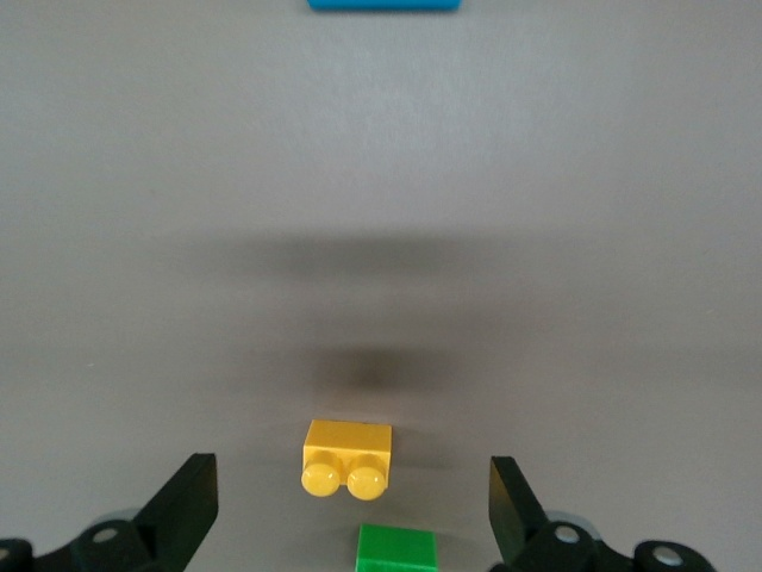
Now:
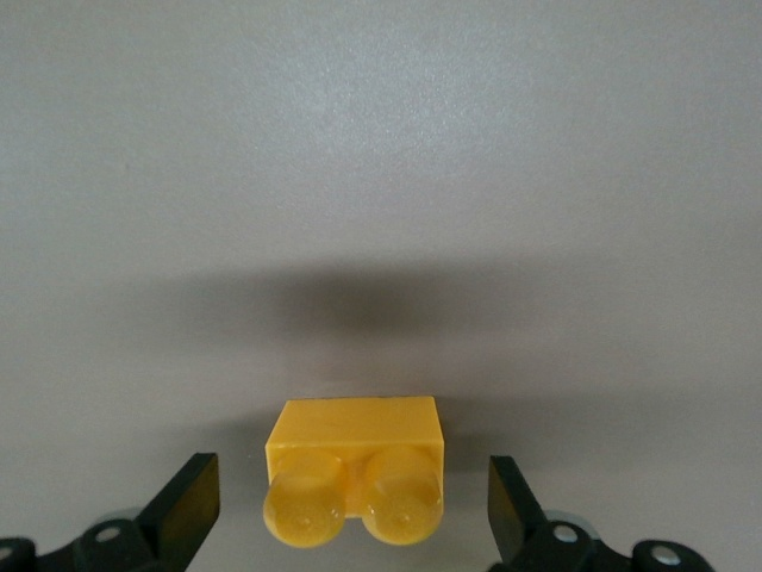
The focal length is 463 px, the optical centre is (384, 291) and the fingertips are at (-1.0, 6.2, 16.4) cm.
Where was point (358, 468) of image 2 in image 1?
[348, 463]
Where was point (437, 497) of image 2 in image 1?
[383, 480]
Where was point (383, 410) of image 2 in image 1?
[363, 431]
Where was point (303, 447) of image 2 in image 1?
[321, 448]
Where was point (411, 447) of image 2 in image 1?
[374, 454]
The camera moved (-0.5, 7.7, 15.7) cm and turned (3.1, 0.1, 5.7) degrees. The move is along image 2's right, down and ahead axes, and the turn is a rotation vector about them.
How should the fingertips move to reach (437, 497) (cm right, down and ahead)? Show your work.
Same point in image 1: (383, 480)
Lens distortion: small
With the camera's turn undone = (383, 480) rotated by (-3.1, -0.1, -5.7) degrees = (403, 509)
Parallax in x = 403 - 437 = -34 px
Pixels from centre = 403 - 384 = 19 px
Depth = (focal length * move right - pixels from centre * move ahead) / parallax = (463 * (-0.5) - 19 * 15.7) / (-34) = (-231.5 - 298.3) / (-34) = -529.8 / (-34) = 15.6 cm
Right of the camera = (x - centre x) * depth / focal length = (437 - 384) * 15.6 / 463 = 1.8 cm
Down from the camera = (y - centre y) * depth / focal length = (497 - 291) * 15.6 / 463 = 6.9 cm
Offset = (right, down, depth) - fingertips = (1.8, 6.9, 15.6) - (-1.0, 6.2, 16.4) = (2.8, 0.7, -0.8) cm
Would the fingertips close on that exact spot? maybe
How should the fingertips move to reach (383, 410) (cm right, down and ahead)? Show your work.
Same point in image 1: (363, 431)
Lens distortion: small
With the camera's turn undone = (363, 431) rotated by (-3.1, -0.1, -5.7) degrees = (377, 460)
Parallax in y = 460 - 410 = 50 px
Pixels from centre = 460 - 291 = 169 px
Depth = (focal length * move down - pixels from centre * move ahead) / parallax = (463 * 7.7 - 169 * 15.7) / 50 = (3565.1 - 2653.3) / 50 = 911.8 / 50 = 18.2 cm
Right of the camera = (x - centre x) * depth / focal length = (383 - 384) * 18.2 / 463 = 0.0 cm
Down from the camera = (y - centre y) * depth / focal length = (410 - 291) * 18.2 / 463 = 4.7 cm
Offset = (right, down, depth) - fingertips = (0.0, 4.7, 18.2) - (-1.0, 6.2, 16.4) = (1.0, -1.5, 1.8) cm
Would the fingertips close on that exact spot? no
